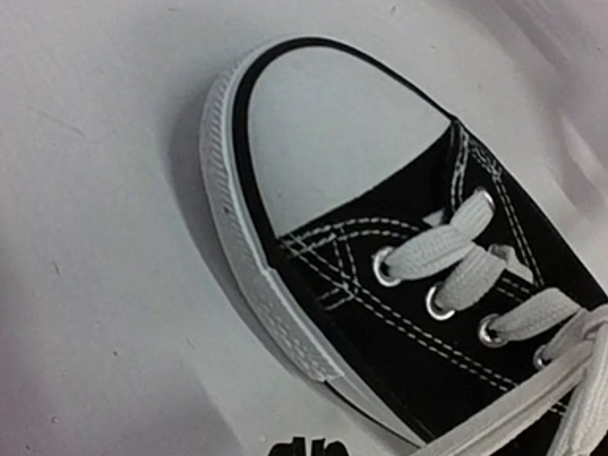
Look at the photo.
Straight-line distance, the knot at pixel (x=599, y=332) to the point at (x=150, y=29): 7 inches.
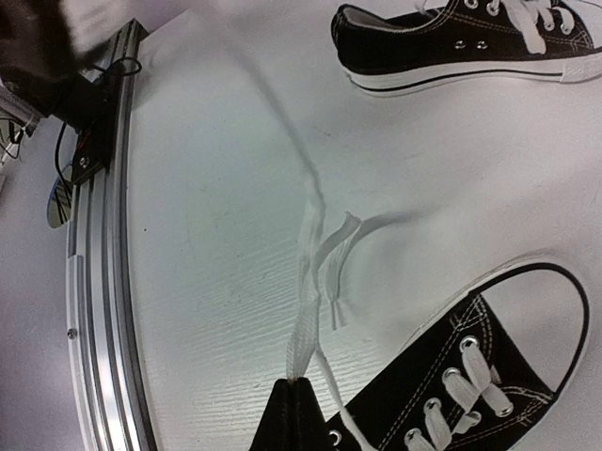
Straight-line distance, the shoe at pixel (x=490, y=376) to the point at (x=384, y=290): 3 inches.
